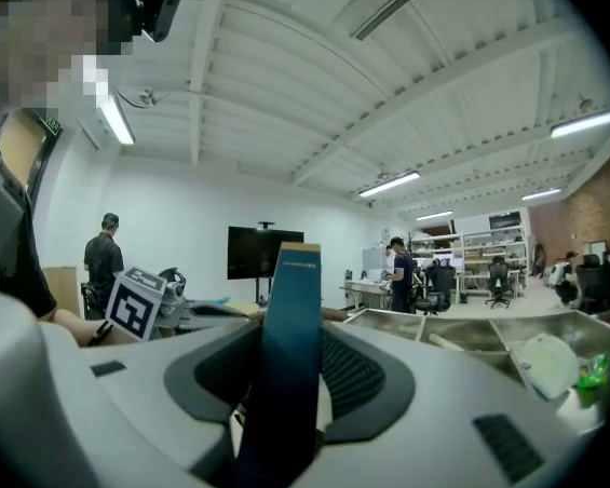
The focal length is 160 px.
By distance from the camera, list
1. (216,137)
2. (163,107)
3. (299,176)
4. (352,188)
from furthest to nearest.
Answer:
1. (352,188)
2. (299,176)
3. (216,137)
4. (163,107)

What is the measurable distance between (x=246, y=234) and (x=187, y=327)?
2.176 metres

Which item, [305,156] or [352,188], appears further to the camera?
[352,188]

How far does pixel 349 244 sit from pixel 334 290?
1106 mm

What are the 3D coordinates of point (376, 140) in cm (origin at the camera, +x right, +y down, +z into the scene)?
(108.9, -152.0, 210.8)

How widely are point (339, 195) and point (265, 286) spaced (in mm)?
2599

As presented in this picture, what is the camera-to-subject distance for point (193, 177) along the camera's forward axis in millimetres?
2179

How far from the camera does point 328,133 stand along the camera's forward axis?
2.002 meters

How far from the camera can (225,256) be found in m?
2.377

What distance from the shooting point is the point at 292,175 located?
310.4 cm

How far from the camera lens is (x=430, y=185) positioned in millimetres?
3230

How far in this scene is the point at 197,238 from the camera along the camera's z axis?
2.173 metres

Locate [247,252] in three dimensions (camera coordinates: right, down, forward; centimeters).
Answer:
(-80.7, 11.9, 221.9)

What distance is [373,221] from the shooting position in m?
4.271

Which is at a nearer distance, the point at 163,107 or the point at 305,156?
the point at 163,107

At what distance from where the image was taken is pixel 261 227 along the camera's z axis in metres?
2.706

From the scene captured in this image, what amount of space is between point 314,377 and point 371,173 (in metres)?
3.507

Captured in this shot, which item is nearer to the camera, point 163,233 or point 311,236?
point 163,233

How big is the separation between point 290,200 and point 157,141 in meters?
2.518

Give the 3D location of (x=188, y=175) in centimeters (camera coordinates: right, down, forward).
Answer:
(-186.8, -110.9, 213.3)

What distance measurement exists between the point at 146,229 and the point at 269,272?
1993 mm

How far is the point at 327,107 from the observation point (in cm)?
155.9

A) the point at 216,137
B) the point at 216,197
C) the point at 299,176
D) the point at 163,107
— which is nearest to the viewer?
the point at 163,107
